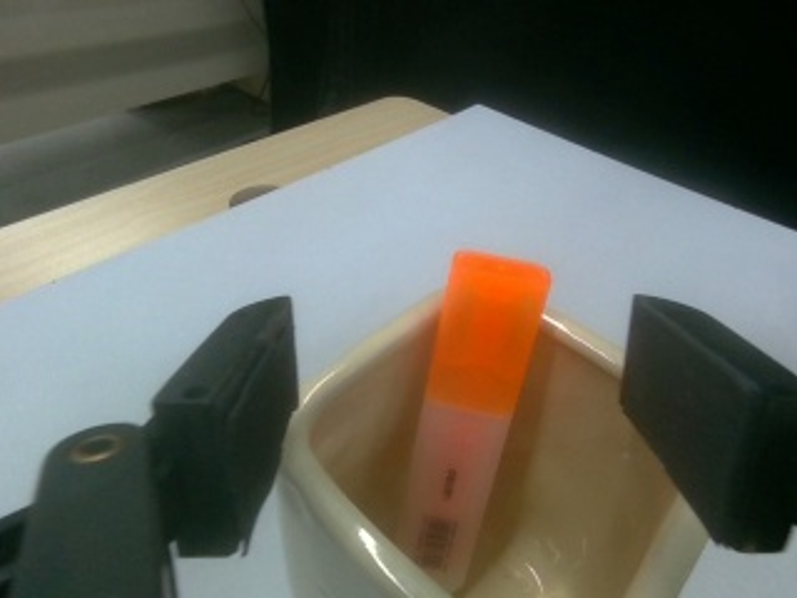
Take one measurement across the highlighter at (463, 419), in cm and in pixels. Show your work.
Real span: about 2.3 cm
Opposite edges: (421, 409), (505, 430)
Span in pixels = sqrt((505 - 421)^2 + (430 - 409)^2) = 87 px
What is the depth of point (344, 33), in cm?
123.3
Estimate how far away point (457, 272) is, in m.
0.131
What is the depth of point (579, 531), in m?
0.173
